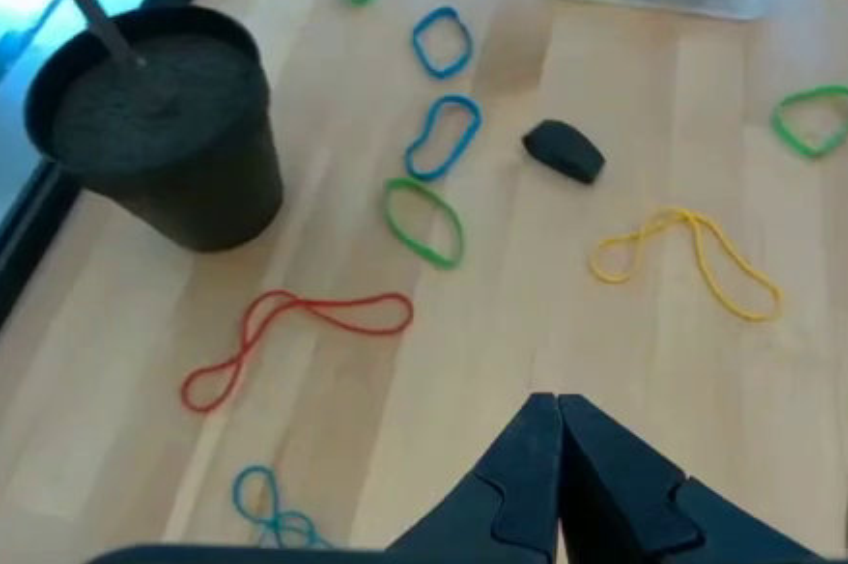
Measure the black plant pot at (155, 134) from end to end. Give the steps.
True span: about 11.9 cm
Opposite edges: (120, 204), (233, 19)
Apparent span = sqrt((233 - 120)^2 + (204 - 19)^2) = 217 px
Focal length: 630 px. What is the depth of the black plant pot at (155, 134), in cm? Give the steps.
Distance from the camera = focal length * true span / apparent span = 630 * 11.9 / 217 = 34.5 cm
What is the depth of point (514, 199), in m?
0.397
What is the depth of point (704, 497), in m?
0.069
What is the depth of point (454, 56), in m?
0.457
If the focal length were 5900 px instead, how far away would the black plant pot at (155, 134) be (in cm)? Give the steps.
Distance from the camera = focal length * true span / apparent span = 5900 * 11.9 / 217 = 323.5 cm
